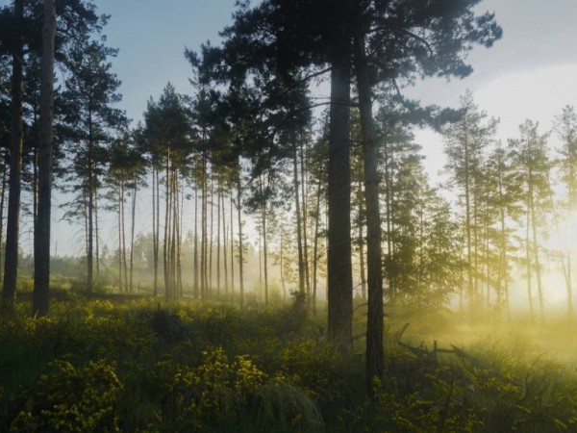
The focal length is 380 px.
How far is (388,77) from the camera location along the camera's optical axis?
751cm

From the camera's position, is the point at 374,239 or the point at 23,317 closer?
the point at 374,239

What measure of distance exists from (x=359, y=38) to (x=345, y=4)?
2.01ft

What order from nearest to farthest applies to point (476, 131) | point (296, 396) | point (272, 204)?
point (296, 396)
point (272, 204)
point (476, 131)

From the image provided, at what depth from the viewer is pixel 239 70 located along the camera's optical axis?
25.3ft

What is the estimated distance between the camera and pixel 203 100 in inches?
941

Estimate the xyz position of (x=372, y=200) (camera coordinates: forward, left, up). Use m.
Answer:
(5.94, -1.26, 0.24)

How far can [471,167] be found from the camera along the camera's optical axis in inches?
1084

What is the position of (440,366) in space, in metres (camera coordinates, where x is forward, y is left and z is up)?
(7.15, -2.73, -2.70)

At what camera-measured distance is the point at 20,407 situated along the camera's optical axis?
363cm

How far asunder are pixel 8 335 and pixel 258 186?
7.36m

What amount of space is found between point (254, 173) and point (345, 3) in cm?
391

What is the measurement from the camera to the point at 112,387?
3.92 metres

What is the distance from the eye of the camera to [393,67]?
7.39 metres

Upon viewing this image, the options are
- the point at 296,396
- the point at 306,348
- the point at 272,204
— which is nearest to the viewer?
the point at 296,396

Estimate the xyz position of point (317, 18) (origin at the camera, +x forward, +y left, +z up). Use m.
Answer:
(6.10, -0.45, 3.12)

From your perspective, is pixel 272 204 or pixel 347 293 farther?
pixel 272 204

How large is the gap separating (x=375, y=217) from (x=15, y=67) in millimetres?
13503

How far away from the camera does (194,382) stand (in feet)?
15.5

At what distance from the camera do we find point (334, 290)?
8.98 meters

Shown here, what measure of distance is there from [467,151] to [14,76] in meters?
26.5

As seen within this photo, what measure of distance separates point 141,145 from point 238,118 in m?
19.4

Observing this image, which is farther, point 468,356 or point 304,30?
point 468,356
